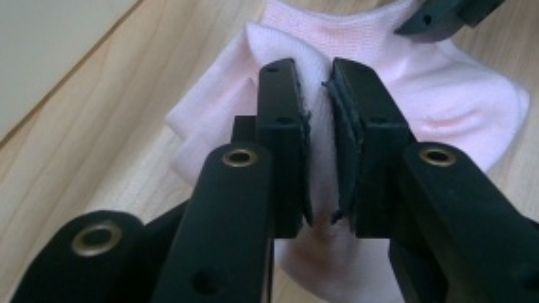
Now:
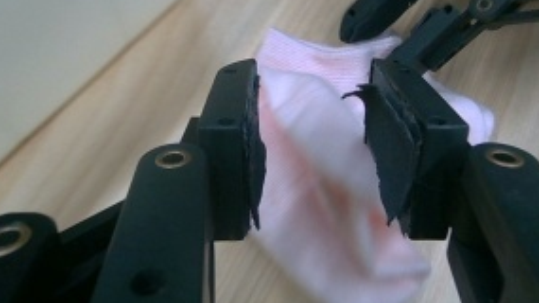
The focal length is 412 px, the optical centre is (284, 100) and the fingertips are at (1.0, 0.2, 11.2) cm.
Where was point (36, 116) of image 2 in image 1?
[24, 106]
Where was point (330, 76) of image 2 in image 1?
[340, 48]
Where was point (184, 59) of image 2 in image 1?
[180, 34]
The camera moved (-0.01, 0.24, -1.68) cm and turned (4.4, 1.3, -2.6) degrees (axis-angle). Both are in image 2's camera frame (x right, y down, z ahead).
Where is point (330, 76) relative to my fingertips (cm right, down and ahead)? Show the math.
Same point in image 1: (340, 48)
Lens distortion: small
Without the rotation = (340, 48) rotated by (-4.4, -1.3, 2.6) degrees = (332, 82)
Parallax in y = 82 − 76 = 6 px, too small to triangulate
Depth by eye ≈ 17.1 cm
Right of the camera = (x − centre x) × depth ÷ focal length = (330 − 284) × 17.1 ÷ 412 = 1.9 cm
Down from the camera = (y − centre y) × depth ÷ focal length = (76 − 100) × 17.1 ÷ 412 = -1.0 cm
Offset = (right, down, depth) − fingertips = (1.9, -1.0, 17.1) − (1.0, 0.2, 11.2) = (0.9, -1.2, 5.9) cm
Between the fingers? no
